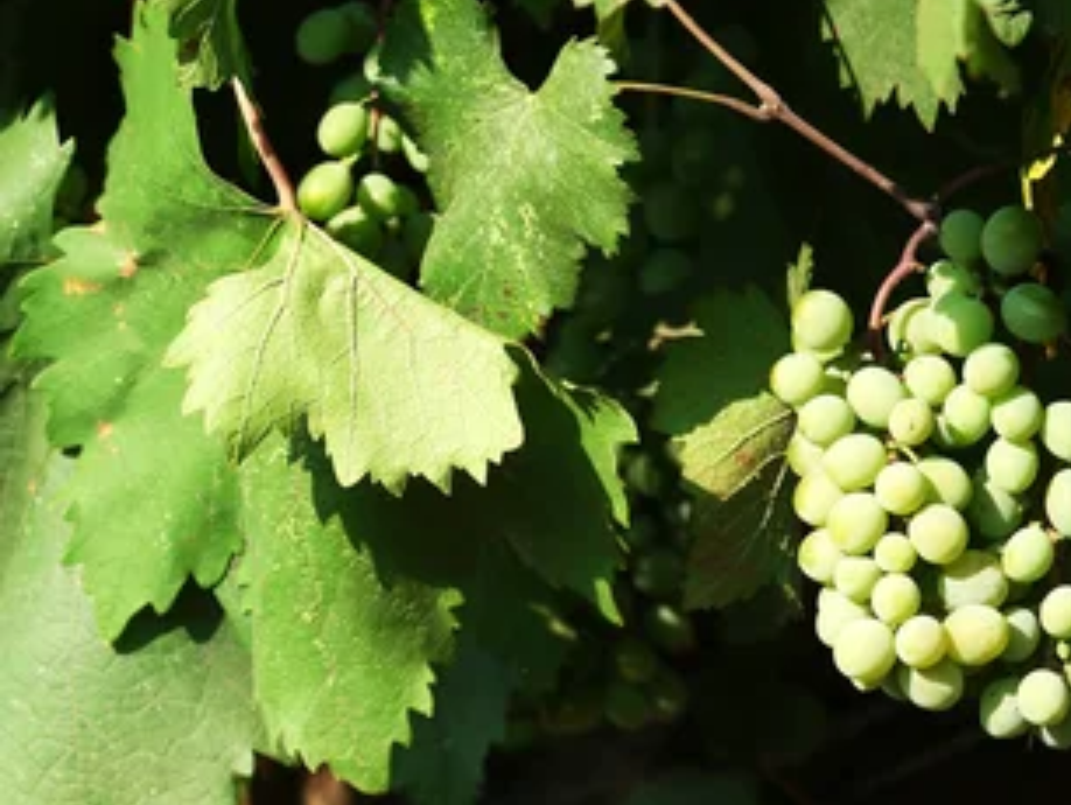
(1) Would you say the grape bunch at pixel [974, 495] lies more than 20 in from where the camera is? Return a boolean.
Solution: true
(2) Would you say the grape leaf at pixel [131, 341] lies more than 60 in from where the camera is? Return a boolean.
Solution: false
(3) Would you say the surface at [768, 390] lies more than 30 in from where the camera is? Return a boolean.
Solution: true
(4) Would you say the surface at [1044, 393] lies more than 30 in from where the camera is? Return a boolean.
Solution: true
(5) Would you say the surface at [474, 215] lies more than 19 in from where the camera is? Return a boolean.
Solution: true
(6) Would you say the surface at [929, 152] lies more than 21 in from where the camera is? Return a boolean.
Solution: true
